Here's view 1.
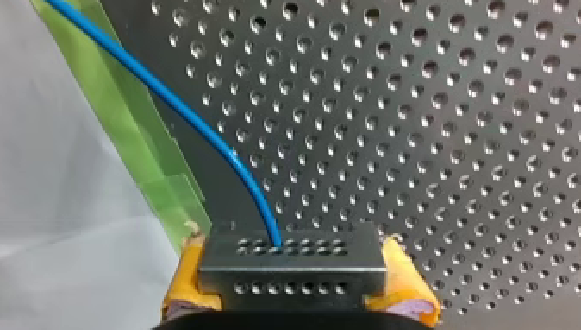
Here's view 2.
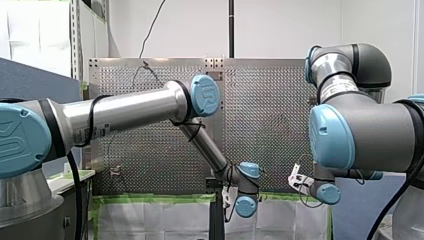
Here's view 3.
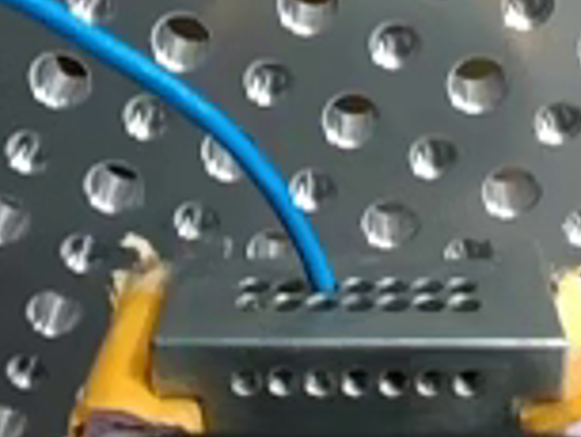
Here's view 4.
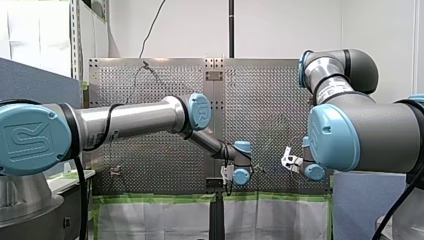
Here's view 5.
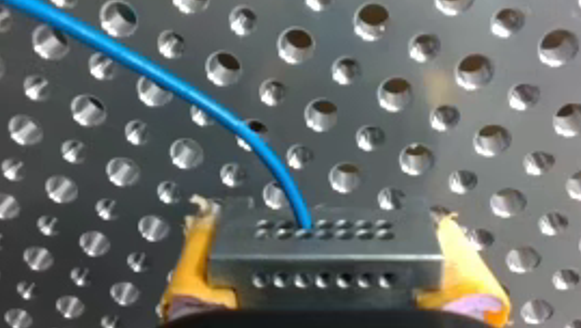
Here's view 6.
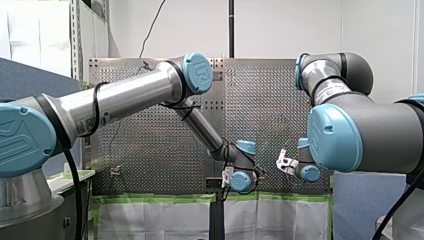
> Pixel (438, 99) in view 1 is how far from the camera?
about 31.0 cm
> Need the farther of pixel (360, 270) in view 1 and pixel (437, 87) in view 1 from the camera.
pixel (437, 87) in view 1
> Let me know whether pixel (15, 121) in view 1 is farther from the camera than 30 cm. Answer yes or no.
yes
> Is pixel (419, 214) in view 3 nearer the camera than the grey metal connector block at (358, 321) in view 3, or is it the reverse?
the grey metal connector block at (358, 321) in view 3
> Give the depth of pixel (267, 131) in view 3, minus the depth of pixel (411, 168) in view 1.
-15.5 cm
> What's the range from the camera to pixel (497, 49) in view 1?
about 28.8 cm
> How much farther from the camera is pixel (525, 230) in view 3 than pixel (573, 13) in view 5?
3.3 cm
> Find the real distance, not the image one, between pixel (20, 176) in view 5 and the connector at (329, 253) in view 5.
about 11.6 cm
